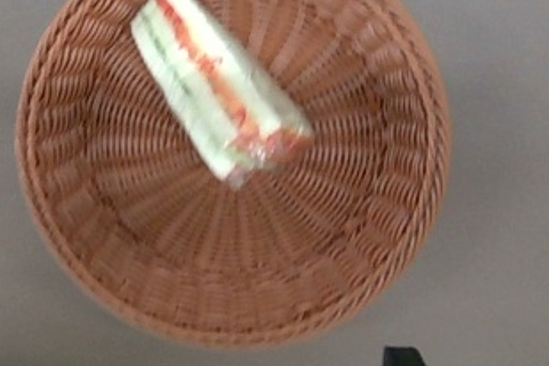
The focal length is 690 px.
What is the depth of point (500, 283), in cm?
54.0
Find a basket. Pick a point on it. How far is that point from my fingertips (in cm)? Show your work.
Where the fingertips would meet: pixel (184, 356), depth ~ 16.3 cm
Basket: pixel (89, 233), depth ~ 50.6 cm
Forward = object depth - fingertip depth = 50.6 - 16.3 = 34.3 cm
Right of the fingertips ~ -9.5 cm
Down from the fingertips ~ 2.0 cm
Distance = sqrt(forward**2 + right**2 + down**2) = sqrt(34.3**2 + (-9.5)**2 + 2.0**2) = 35.6 cm
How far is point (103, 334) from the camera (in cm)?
56.2
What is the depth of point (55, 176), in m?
0.491
